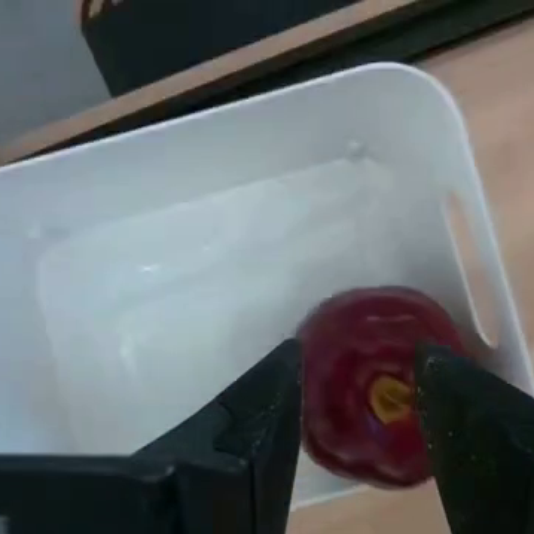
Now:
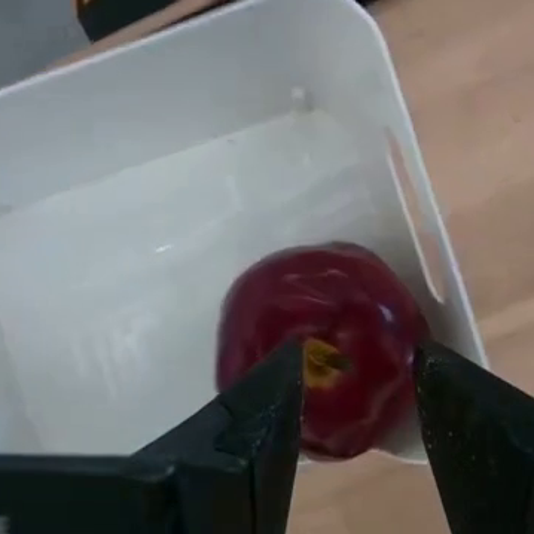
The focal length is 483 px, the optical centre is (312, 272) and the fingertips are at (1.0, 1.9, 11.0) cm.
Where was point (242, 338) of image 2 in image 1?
[319, 372]
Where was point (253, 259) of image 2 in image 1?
[293, 286]
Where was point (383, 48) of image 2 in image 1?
[458, 119]
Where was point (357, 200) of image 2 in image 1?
[402, 236]
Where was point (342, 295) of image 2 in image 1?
[413, 338]
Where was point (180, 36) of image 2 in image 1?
[253, 107]
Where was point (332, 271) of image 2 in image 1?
[405, 316]
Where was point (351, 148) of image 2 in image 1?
[402, 194]
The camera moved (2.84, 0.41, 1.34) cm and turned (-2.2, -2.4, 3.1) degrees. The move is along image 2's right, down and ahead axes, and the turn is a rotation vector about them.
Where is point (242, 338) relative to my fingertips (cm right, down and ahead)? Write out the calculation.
In image 1: (319, 372)
Lens distortion: small
Without the rotation = (319, 372) rotated by (2.2, 2.4, -3.1) degrees = (344, 352)
Shift in x = 344 - 242 = 102 px
Pixels from centre = 344 - 312 = 32 px
Depth = (focal length · move right - pixels from centre · move ahead) / shift = (483 · 2.84 - 32 · 1.34) / 102 = (1371.72 - 42.88) / 102 = 1328.84 / 102 = 13.0 cm
Right of the camera = (x - centre x) · depth / focal length = (242 - 312) · 13.0 / 483 = -1.9 cm
Down from the camera = (y - centre y) · depth / focal length = (338 - 272) · 13.0 / 483 = 1.8 cm
From the fingertips = (right, down, depth) - fingertips = (-1.9, 1.8, 13.0) - (1.0, 1.9, 11.0) = (-2.9, -0.1, 2.0) cm
Between the fingers? no
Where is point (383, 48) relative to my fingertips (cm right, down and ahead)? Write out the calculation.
In image 1: (458, 119)
Lens distortion: small
Without the rotation = (458, 119) rotated by (2.2, 2.4, -3.1) degrees = (473, 88)
Shift in x = 473 - 383 = 90 px
Pixels from centre = 473 - 312 = 161 px
Depth = (focal length · move right - pixels from centre · move ahead) / shift = (483 · 2.84 - 161 · 1.34) / 90 = (1371.72 - 215.74) / 90 = 1155.98 / 90 = 12.8 cm
Right of the camera = (x - centre x) · depth / focal length = (383 - 312) · 12.8 / 483 = 1.9 cm
Down from the camera = (y - centre y) · depth / focal length = (48 - 272) · 12.8 / 483 = -5.9 cm
From the fingertips = (right, down, depth) - fingertips = (1.9, -5.9, 12.8) - (1.0, 1.9, 11.0) = (0.9, -7.8, 1.8) cm
Between the fingers? no
